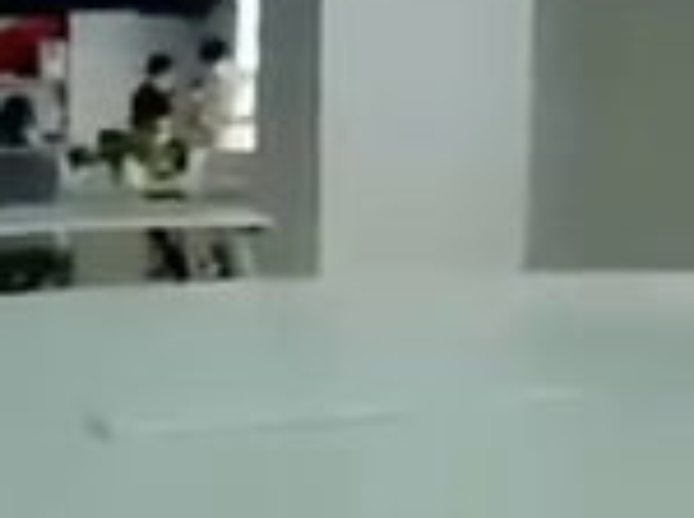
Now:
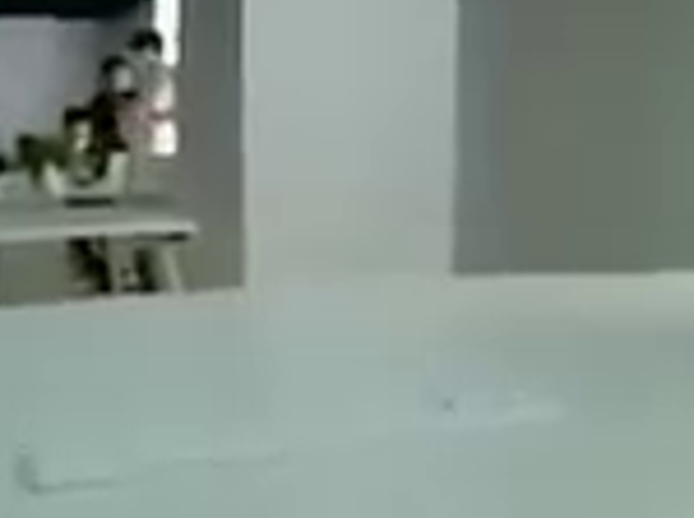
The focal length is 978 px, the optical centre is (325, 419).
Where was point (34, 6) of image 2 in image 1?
[117, 1]
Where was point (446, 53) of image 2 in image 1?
[520, 55]
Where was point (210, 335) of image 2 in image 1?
[277, 323]
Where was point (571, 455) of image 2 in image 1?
[602, 435]
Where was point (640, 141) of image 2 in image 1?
out of view
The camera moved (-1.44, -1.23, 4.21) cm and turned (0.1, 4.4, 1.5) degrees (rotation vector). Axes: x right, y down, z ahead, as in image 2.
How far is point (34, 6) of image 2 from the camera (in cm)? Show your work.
Match in image 1: (117, 1)
Lens distortion: too large to triangulate
Depth by eye: about 499.8 cm
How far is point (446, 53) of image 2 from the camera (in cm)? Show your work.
Match in image 1: (520, 55)
Lens distortion: too large to triangulate
Depth by eye: about 261.3 cm
